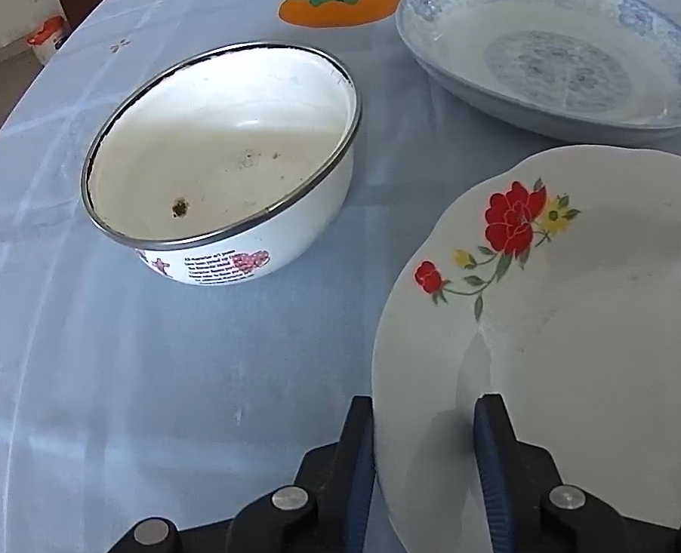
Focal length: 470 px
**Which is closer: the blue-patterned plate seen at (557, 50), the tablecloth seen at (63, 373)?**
the tablecloth

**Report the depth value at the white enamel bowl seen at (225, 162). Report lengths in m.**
roughly 0.203 metres

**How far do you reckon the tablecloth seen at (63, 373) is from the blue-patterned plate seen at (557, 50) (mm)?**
roughly 295 millimetres

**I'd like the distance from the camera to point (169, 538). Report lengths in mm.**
roughly 68 millimetres

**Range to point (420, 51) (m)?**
roughly 0.185 metres

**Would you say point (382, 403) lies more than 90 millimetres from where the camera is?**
yep

